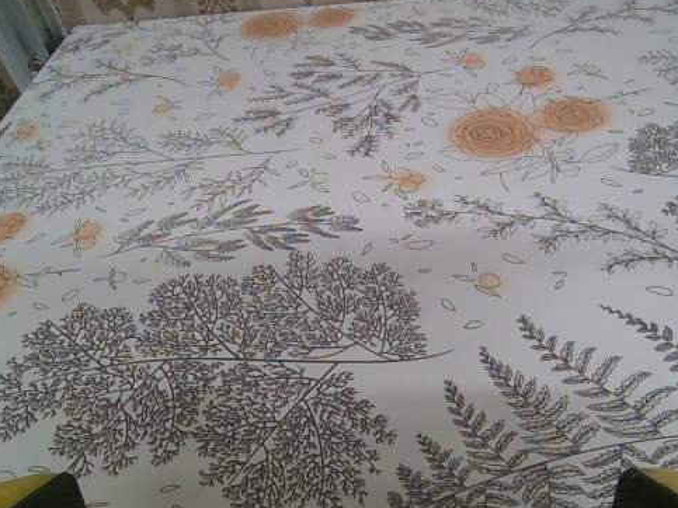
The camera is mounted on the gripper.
find the forward offset of the table covering from the fingertips along the gripper's axis
Tell me briefly.
Answer: 4.7 inches forward.
how far sideways is the table covering from the tool tip
Tell me briefly.
Answer: Probably 0.1 inches to the right.
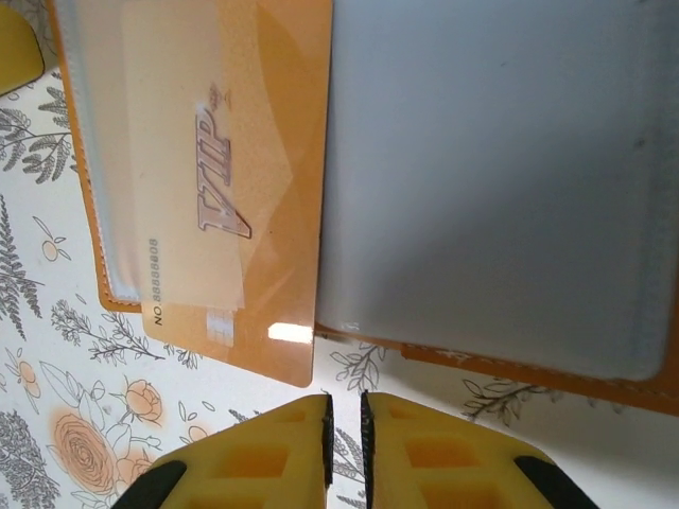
find the forward offset of the beige credit card at pixel x=256, y=57 from the fingertips along the gripper's axis
Tell me briefly.
Answer: 1.1 inches forward.
how far sideways is the beige credit card at pixel x=256, y=57 from the tool tip
Tell me briefly.
Answer: Probably 0.8 inches to the left.
